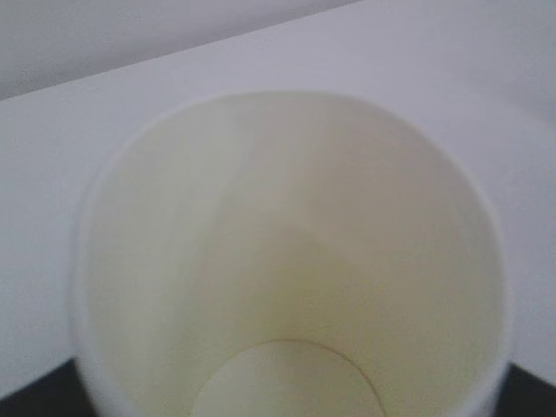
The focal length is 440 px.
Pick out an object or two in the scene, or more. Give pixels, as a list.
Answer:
- paper cup (286, 253)

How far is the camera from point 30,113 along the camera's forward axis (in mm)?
274

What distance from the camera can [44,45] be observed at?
0.986 feet

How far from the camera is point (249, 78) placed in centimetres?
32.5

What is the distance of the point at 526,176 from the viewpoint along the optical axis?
259mm

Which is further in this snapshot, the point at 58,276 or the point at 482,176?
the point at 482,176

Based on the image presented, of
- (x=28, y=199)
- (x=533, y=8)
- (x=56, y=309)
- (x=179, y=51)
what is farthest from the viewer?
(x=533, y=8)

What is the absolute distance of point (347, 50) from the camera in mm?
372

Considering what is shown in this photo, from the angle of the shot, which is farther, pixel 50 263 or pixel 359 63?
pixel 359 63

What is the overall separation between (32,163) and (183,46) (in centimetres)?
18.1

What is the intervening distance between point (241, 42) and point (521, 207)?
0.824 feet

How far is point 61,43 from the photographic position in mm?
307

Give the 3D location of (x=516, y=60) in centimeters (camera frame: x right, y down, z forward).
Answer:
(20.4, -12.6, 37.9)

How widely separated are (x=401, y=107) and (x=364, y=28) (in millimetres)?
142

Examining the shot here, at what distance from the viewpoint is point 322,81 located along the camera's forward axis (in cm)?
32.9

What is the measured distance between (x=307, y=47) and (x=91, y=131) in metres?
0.196

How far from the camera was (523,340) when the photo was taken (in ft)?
0.592

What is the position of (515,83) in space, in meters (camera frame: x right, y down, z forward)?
(0.187, -0.098, 0.349)
